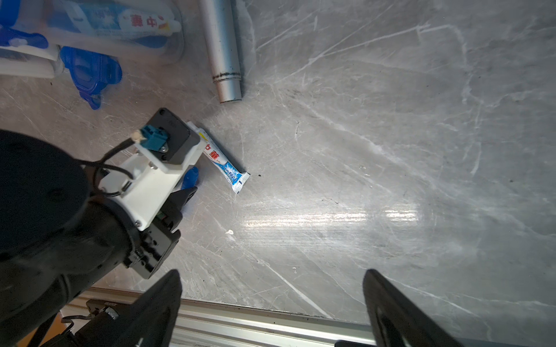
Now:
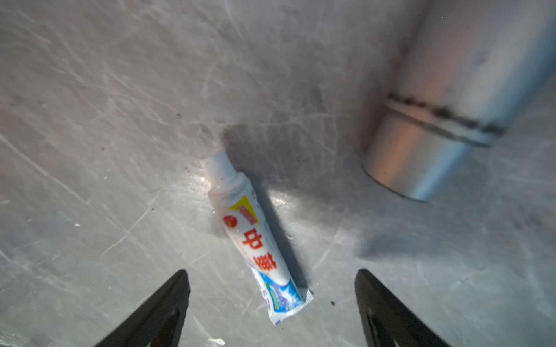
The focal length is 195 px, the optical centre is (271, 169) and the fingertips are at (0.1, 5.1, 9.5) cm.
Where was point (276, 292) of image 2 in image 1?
[224, 169]
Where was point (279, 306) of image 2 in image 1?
[232, 179]
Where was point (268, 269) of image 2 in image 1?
[216, 157]
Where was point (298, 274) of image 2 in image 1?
[239, 165]
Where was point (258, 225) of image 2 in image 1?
[207, 141]
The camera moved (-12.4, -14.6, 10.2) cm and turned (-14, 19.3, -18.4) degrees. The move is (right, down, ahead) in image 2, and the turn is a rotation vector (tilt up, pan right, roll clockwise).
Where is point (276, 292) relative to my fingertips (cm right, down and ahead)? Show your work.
Match in image 1: (224, 169)
Lens distortion: small
With the camera's turn undone = (224, 169) rotated by (14, -19.3, 18.4) degrees = (154, 87)
Shift in y = 87 − 292 = -205 px
Pixels from centre = 87 − 169 = -82 px
Depth = (focal length × move down − pixels from centre × move ahead) / shift = (195 × (-14.6) − (-82) × 10.2) / (-205) = (-2847 − (-836.4)) / (-205) = -2010.6 / (-205) = 9.8 cm
Right of the camera ≈ 0.2 cm
Down from the camera ≈ 5.8 cm
From the fingertips = (right, down, depth) − fingertips = (0.2, 5.8, 9.8) − (0.1, 5.1, 9.5) = (0.1, 0.7, 0.3) cm
If I closed now, would that point be between the fingertips? yes
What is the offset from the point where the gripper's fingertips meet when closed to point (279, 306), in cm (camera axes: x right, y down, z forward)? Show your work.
Match in image 1: (232, 179)
Lens distortion: small
With the camera's turn undone = (232, 179) rotated by (14, -19.3, 18.4) degrees = (161, 102)
Shift in y = 102 − 306 = -204 px
Pixels from centre = 102 − 169 = -67 px
Depth = (focal length × move down − pixels from centre × move ahead) / shift = (195 × (-14.6) − (-67) × 10.2) / (-204) = (-2847 − (-683.4)) / (-204) = -2163.6 / (-204) = 10.6 cm
Right of the camera ≈ 0.4 cm
Down from the camera ≈ 7.0 cm
From the fingertips = (right, down, depth) − fingertips = (0.4, 7.0, 10.6) − (0.1, 5.1, 9.5) = (0.3, 1.9, 1.1) cm
If I closed now, would that point be between the fingertips? no
